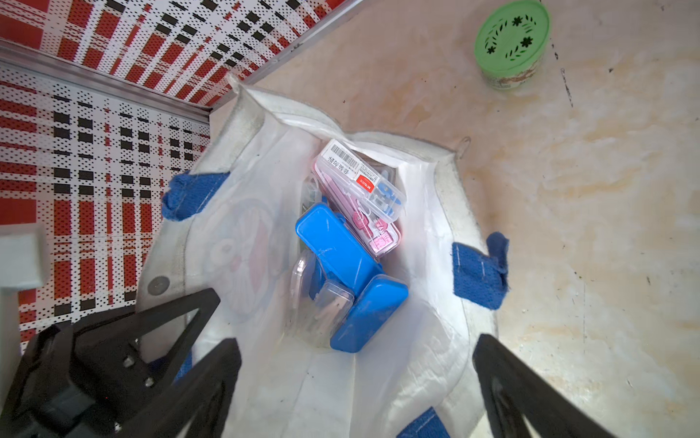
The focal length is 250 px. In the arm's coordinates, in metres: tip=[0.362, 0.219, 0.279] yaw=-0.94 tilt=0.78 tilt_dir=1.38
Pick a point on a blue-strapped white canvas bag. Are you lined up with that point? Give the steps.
Blue-strapped white canvas bag: pixel (249, 125)
Spot straight below the gripper: (443, 291)
Gap right in the image ≈ -0.119 m
Gap up in the image ≈ 0.125 m
Image right, in the arm's axes = (cos(yaw), sin(yaw)) = (cos(-0.94), sin(-0.94)) = (0.590, -0.808)
Image up, in the arm's axes = (-sin(yaw), cos(yaw)) = (0.808, 0.590)
Move = gap right × image right + gap up × image up = -0.119 × (0.590, -0.808) + 0.125 × (0.808, 0.590) = (0.031, 0.170) m
New position = tip + move = (0.362, 0.219) + (0.031, 0.170) = (0.393, 0.389) m
Distance to move = √(0.031² + 0.170²) = 0.173 m
Lined up (within 0.02 m)? 0.173 ≥ 0.02, so no
